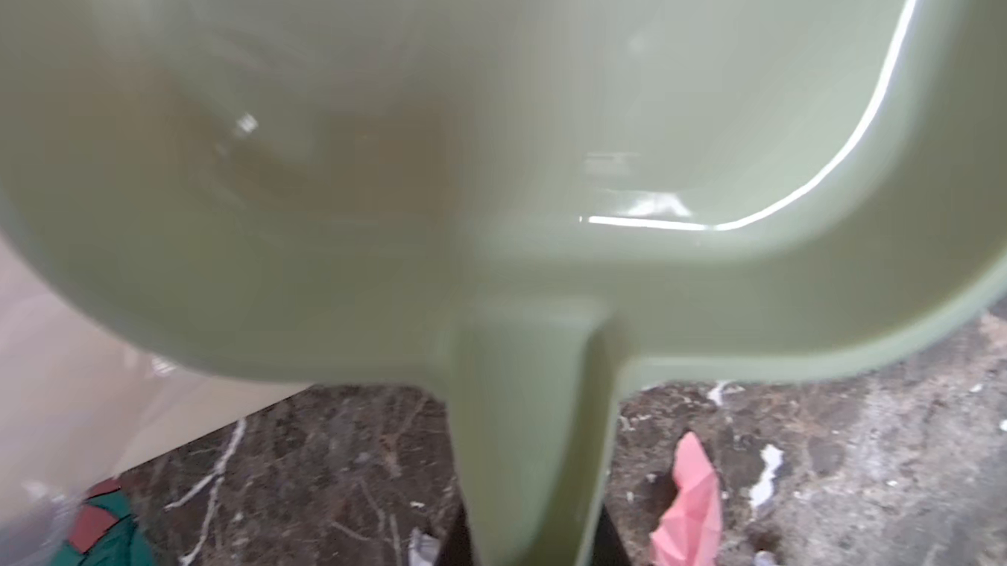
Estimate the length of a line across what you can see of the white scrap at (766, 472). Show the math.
Physical span ~ 3.1 cm
Edges: (756, 510), (774, 446)
Span in the image = sqrt((774 - 756)**2 + (510 - 446)**2) = 66 px
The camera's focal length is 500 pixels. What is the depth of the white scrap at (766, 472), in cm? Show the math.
Distance = focal length * physical span / span in the image = 500 * 3.1 / 66 = 23.5 cm
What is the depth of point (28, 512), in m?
0.183
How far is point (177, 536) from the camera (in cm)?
44.6
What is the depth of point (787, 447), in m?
0.238
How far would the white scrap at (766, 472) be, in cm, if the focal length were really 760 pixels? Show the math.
Distance = focal length * physical span / span in the image = 760 * 3.1 / 66 = 35.7 cm
